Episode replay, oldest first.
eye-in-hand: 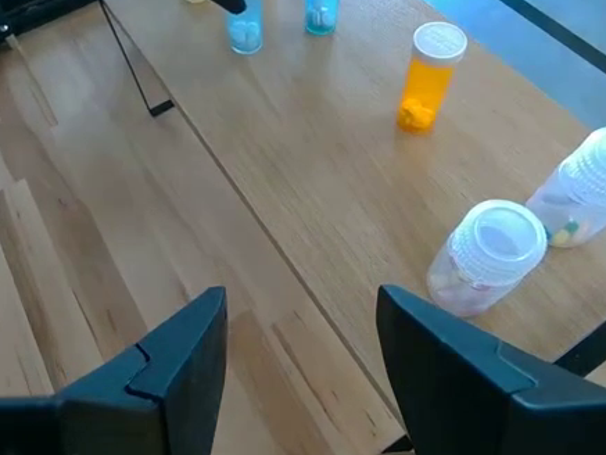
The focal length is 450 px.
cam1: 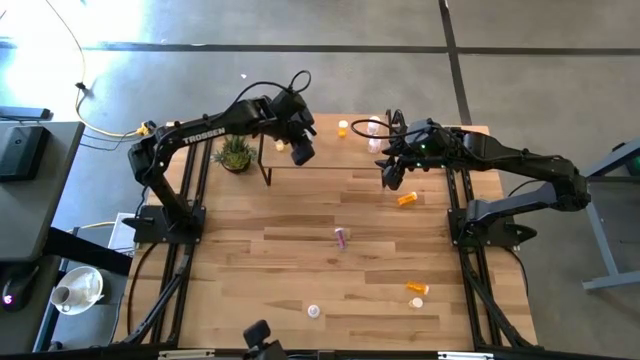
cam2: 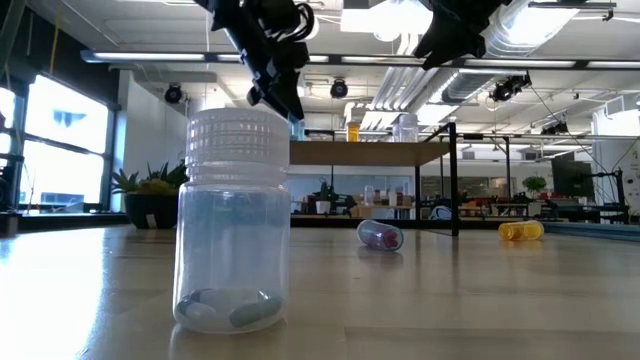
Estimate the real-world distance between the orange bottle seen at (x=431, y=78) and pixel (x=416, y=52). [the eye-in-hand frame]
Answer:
~0.017 meters
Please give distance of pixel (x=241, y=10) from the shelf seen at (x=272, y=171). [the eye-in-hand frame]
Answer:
Approximately 0.105 meters.
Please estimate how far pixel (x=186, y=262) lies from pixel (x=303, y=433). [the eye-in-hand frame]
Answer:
0.172 meters or so.
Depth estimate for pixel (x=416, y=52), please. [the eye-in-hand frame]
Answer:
About 0.231 meters.
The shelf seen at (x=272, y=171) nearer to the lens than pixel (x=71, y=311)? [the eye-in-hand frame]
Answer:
yes
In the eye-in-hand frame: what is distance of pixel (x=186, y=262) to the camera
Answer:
Pixel (x=186, y=262) sits about 0.399 meters away.
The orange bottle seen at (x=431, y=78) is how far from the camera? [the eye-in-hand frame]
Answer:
It's 0.240 meters away.
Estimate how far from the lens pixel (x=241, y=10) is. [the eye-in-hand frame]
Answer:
Approximately 0.278 meters.
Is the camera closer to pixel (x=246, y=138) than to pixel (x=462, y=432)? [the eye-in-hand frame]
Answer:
no
